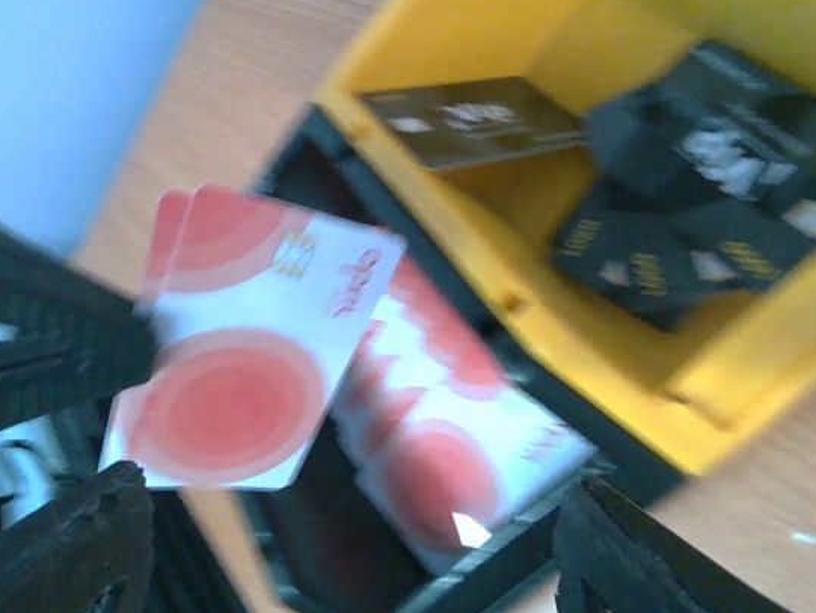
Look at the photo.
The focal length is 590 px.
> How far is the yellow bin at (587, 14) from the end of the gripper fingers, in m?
The gap is 0.235 metres.
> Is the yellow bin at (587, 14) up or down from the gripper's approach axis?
In the gripper frame, the vertical direction toward the yellow bin at (587, 14) is up.
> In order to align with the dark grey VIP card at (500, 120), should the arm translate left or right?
For the dark grey VIP card at (500, 120), it's right.
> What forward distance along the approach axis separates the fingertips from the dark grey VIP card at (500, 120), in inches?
6.6 inches along the approach axis.
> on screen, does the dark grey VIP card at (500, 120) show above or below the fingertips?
In the camera image, the dark grey VIP card at (500, 120) is above the fingertips.
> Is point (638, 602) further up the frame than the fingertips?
No.
